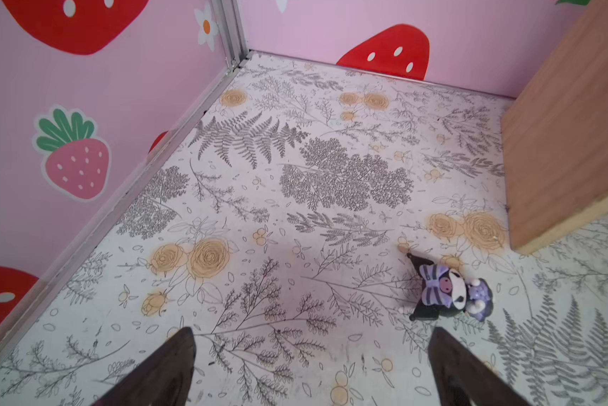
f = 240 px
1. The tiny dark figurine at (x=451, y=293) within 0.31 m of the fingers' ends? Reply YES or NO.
YES.
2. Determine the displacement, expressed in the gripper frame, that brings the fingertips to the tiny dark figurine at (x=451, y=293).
Right 0.108 m; down 0.051 m; forward 0.072 m.
